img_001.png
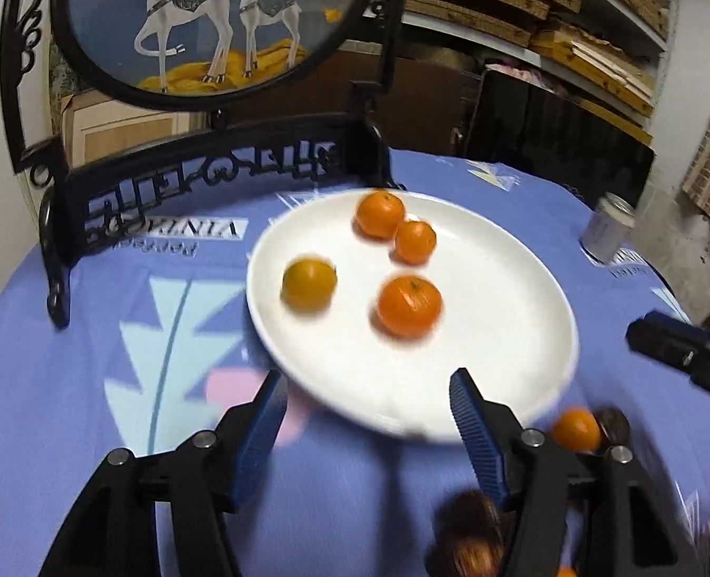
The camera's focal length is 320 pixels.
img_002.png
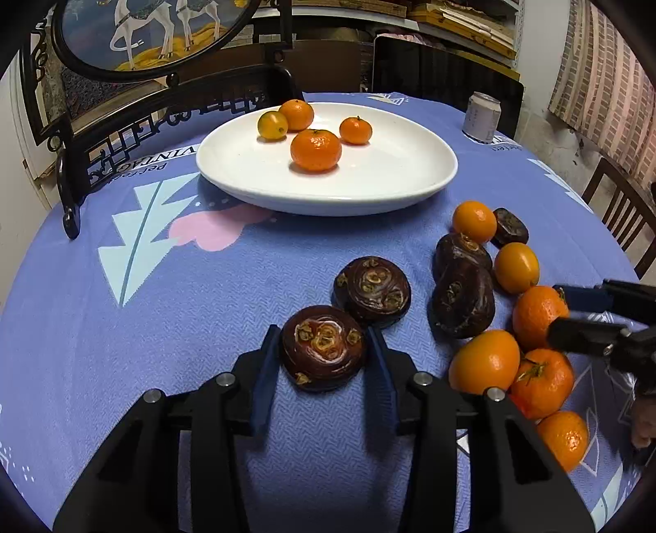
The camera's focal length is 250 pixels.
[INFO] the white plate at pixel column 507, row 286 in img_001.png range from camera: 27.6 cm
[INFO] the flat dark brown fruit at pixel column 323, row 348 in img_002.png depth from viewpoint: 10.3 cm
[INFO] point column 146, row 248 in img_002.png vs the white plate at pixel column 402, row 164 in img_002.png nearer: Point column 146, row 248 in img_002.png
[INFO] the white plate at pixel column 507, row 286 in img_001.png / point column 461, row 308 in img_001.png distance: 6.0 cm
